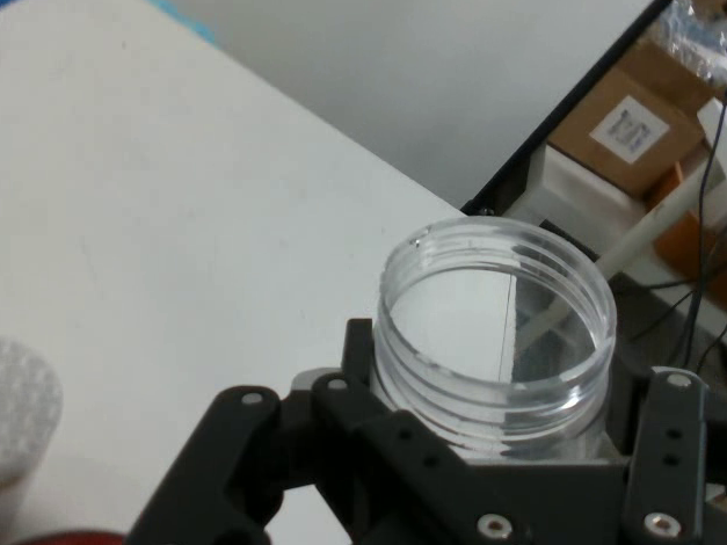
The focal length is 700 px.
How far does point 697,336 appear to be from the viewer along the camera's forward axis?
1.633m

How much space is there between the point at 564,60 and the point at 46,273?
2.940ft

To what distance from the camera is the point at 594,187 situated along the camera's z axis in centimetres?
135.2

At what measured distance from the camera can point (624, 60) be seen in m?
1.242

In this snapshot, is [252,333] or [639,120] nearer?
[252,333]

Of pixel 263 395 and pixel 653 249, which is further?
pixel 653 249

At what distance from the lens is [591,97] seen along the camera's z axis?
130.0 centimetres

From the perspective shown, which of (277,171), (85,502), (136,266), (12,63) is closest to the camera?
(85,502)

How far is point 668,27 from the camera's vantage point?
1279 millimetres

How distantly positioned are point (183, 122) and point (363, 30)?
0.557 metres

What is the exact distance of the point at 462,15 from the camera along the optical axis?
1114 mm

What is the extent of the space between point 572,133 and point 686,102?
0.202m

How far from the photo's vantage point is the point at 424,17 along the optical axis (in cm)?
112.7

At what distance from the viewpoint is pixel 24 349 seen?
33.8cm

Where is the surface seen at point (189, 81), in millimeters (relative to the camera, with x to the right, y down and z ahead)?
(-182, -200, 739)

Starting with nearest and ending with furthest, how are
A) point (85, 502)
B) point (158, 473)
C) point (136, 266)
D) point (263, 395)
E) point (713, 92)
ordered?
point (263, 395)
point (85, 502)
point (158, 473)
point (136, 266)
point (713, 92)

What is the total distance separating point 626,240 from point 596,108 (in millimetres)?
278

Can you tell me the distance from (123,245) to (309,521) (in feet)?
0.846

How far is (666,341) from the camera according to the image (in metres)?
1.552

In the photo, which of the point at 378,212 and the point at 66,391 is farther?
the point at 378,212

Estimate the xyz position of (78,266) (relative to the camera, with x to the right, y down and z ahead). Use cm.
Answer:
(-21.3, -0.5, 52.9)

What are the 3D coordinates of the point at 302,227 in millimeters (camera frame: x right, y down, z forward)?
(-60, -44, 686)

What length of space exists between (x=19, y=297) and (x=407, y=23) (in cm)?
83.2
